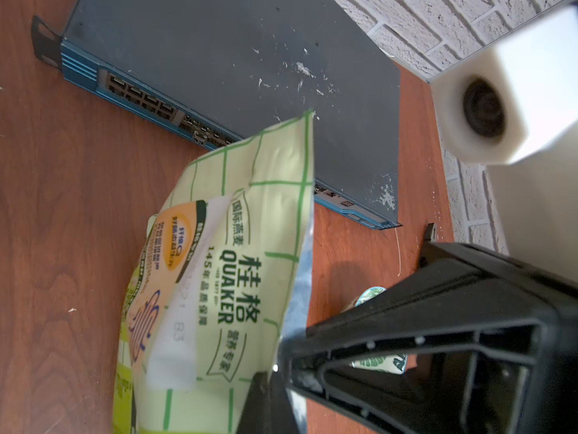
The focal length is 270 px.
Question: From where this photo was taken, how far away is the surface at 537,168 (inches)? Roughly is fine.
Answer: 4 inches

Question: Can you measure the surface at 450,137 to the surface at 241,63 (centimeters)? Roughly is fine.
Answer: 26 centimeters

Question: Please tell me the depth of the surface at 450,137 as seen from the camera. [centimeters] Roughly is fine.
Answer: 10 centimeters

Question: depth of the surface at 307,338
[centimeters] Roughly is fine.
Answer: 10 centimeters

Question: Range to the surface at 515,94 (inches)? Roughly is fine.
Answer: 3 inches

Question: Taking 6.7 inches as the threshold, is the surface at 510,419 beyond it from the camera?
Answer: no

